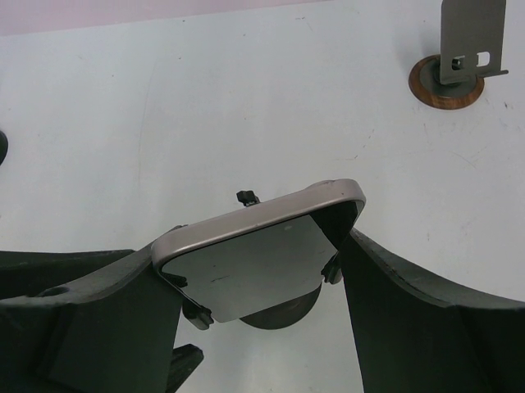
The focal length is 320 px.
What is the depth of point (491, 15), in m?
0.351
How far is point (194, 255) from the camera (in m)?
0.102
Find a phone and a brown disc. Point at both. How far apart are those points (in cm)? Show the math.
Phone: pixel (241, 262), depth ≈ 11.8 cm
Brown disc: pixel (456, 96), depth ≈ 41.3 cm
Difference across the image ≈ 30.1 cm
Depth difference = 41.3 − 11.8 = 29.5 cm
Total distance = √(difference across the image² + depth difference²) = √(30.1² + 29.5²) = 42.1 cm
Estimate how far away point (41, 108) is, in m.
0.516
